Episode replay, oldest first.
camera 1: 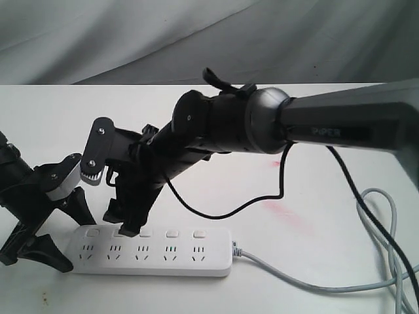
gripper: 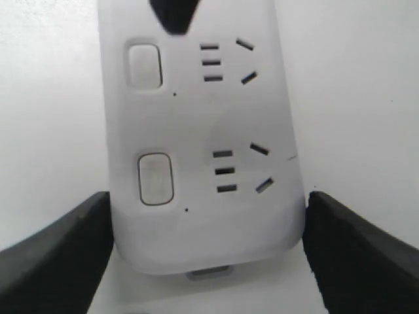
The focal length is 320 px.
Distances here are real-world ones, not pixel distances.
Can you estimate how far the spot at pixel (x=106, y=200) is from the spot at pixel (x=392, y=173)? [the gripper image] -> The segment joining the spot at pixel (x=392, y=173) and the spot at pixel (x=106, y=200) has a length of 14.0 cm.
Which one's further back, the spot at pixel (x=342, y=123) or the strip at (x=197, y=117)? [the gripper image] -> Comparing how far the spot at pixel (x=342, y=123) and the strip at (x=197, y=117) are from the camera, the farther is the spot at pixel (x=342, y=123).
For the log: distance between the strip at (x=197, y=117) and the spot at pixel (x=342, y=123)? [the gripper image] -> distance from the strip at (x=197, y=117) to the spot at pixel (x=342, y=123) is roughly 8.7 cm
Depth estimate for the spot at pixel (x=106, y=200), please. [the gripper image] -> The spot at pixel (x=106, y=200) appears at a camera distance of 11.2 cm.
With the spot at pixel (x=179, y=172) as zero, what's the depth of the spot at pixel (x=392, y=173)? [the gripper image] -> Depth-wise, the spot at pixel (x=392, y=173) exceeds the spot at pixel (x=179, y=172) by 5.3 cm.
